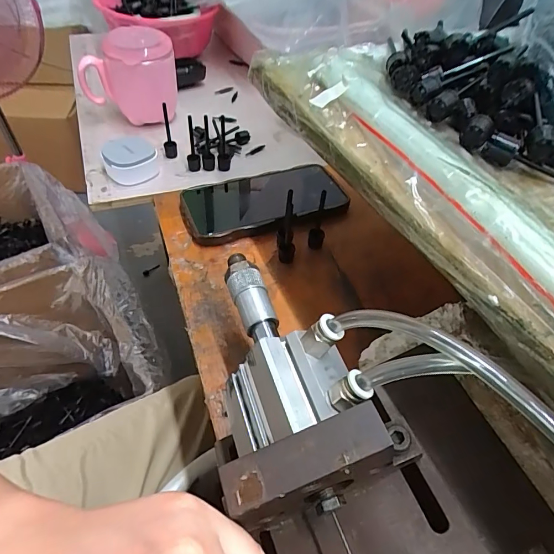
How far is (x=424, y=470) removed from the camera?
0.208 meters

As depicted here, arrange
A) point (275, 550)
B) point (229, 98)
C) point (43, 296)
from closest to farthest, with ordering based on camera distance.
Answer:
point (275, 550)
point (229, 98)
point (43, 296)

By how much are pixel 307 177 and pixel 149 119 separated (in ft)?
0.732

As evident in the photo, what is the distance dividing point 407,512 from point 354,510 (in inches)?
1.05

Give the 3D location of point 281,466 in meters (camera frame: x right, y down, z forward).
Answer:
(0.002, 0.076, 0.158)

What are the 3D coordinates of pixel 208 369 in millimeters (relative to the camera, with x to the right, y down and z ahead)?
(-51, 69, 291)

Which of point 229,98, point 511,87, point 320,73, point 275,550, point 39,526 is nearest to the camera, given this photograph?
point 39,526

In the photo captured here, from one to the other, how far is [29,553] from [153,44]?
0.484 metres

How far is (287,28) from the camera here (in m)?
0.495

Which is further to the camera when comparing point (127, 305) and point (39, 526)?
point (127, 305)

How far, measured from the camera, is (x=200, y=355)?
0.297 metres

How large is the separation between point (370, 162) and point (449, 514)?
0.613 ft

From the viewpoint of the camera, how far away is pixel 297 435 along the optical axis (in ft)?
0.538

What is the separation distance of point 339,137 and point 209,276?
16.9 centimetres

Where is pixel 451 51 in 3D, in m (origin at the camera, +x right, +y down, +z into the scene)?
(0.115, -0.148, 0.258)

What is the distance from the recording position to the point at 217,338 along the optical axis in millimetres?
308

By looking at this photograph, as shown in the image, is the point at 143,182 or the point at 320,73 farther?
the point at 143,182

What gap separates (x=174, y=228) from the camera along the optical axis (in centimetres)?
38.6

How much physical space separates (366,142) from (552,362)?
149 mm

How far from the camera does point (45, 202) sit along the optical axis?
30.42 inches

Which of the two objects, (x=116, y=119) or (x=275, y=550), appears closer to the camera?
(x=275, y=550)

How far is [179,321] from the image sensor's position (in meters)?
1.153

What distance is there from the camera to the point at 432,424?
0.731ft
